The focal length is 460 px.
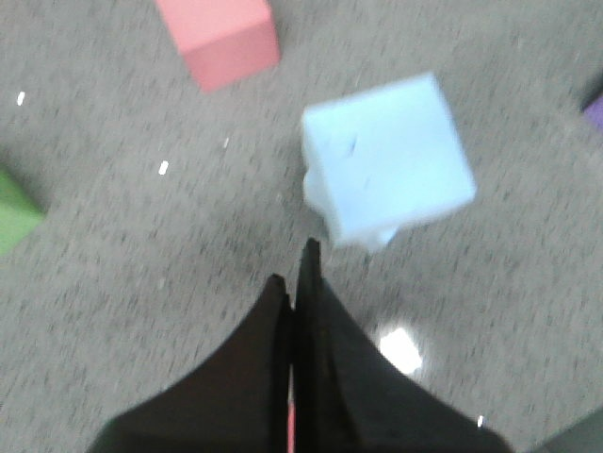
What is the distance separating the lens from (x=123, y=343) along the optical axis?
0.298m

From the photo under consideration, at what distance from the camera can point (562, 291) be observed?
300mm

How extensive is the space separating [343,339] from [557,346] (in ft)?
0.864

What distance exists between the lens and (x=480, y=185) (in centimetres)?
31.5

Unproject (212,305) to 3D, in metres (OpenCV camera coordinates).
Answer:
(-0.059, 0.065, 0.302)

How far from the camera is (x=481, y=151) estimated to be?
32.0 cm

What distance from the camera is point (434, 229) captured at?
30.9 cm

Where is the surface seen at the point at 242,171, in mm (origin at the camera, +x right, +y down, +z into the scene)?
(-41, -24, 320)

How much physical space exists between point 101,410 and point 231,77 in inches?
9.15

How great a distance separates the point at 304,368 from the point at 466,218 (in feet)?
0.795

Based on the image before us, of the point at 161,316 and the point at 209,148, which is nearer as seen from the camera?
the point at 161,316

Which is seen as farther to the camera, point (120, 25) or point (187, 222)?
point (120, 25)

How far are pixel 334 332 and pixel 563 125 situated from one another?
301 millimetres

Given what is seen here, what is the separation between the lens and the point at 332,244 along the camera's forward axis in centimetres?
30.8

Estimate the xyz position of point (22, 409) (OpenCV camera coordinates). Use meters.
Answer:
(-0.176, 0.127, 0.291)

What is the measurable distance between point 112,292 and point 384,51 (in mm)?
251

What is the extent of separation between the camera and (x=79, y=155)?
32.4cm

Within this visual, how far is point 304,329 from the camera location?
0.341 feet

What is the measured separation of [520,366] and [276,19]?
289mm

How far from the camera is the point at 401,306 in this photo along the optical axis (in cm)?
30.0

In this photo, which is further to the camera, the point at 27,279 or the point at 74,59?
the point at 74,59
